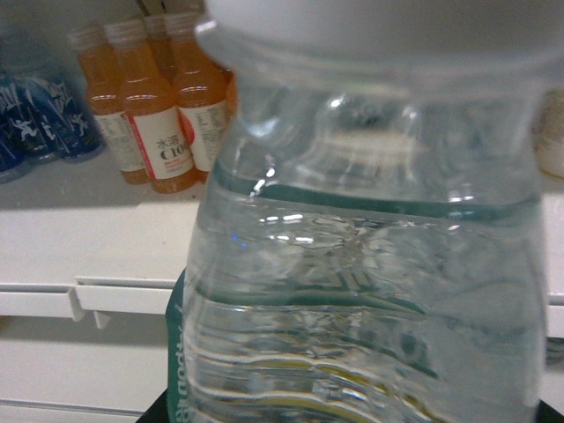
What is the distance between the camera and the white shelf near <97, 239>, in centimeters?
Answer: about 40.4 centimetres
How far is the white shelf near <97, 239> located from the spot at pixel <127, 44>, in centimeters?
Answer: about 21.7 centimetres
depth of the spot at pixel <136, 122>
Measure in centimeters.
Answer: about 39.8 centimetres
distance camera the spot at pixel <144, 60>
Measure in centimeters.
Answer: about 38.1 centimetres
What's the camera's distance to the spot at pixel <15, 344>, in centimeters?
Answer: about 67.9 centimetres
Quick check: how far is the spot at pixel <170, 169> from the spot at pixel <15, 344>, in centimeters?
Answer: about 54.7 centimetres
